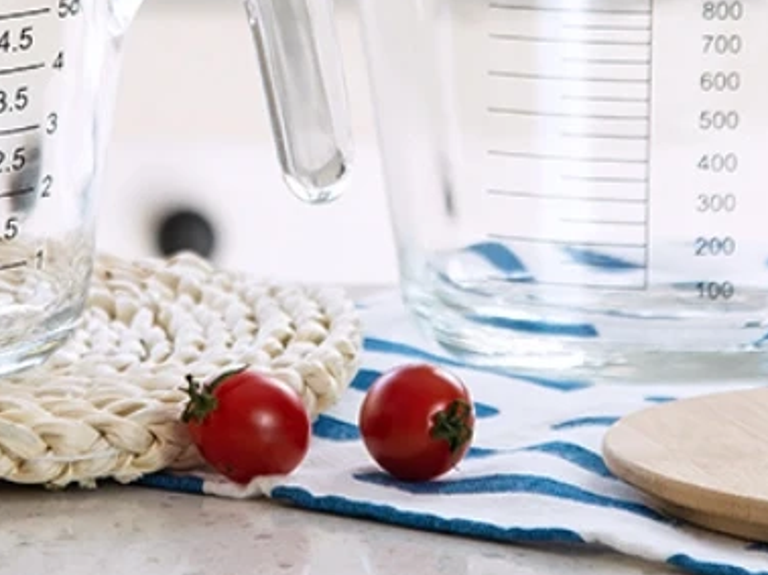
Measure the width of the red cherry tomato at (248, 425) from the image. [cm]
2.3 centimeters
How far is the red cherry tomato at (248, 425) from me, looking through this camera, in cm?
65.5 centimeters
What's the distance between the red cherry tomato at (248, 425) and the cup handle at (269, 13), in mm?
86 millimeters
